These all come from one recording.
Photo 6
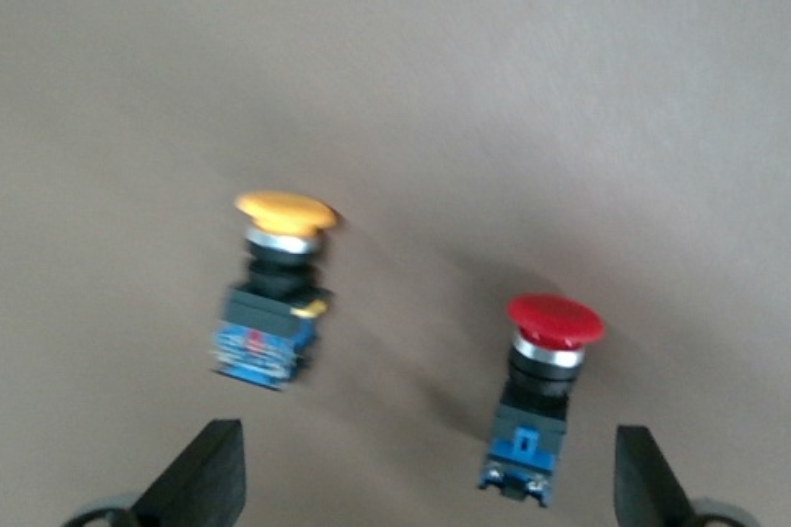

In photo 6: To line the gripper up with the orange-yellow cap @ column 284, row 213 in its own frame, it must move 1.8 inches up.
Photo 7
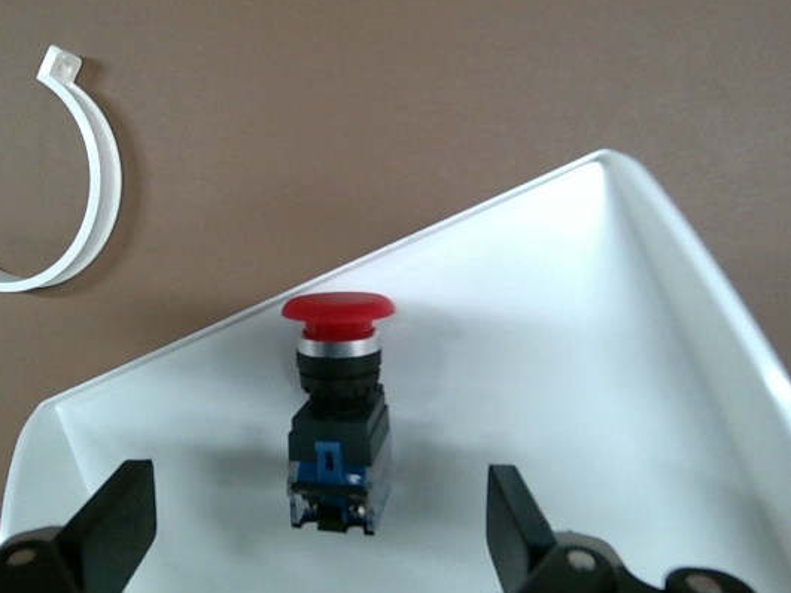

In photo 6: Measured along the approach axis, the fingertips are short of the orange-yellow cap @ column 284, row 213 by 4.1 inches.
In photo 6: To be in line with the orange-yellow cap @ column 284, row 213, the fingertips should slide 2.7 inches left.
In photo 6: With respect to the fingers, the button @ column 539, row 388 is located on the right.
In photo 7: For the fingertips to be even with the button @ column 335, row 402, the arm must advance 1.7 inches.
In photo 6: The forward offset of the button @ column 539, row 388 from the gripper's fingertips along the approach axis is 3.3 inches.
